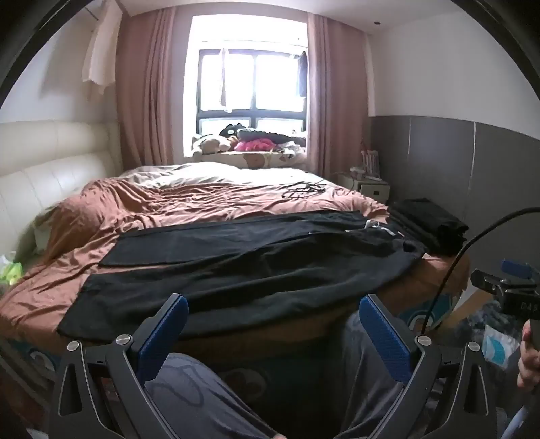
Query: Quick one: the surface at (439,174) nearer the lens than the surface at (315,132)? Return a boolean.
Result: true
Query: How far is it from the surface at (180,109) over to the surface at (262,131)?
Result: 87 cm
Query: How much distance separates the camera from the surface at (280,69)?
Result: 207 cm
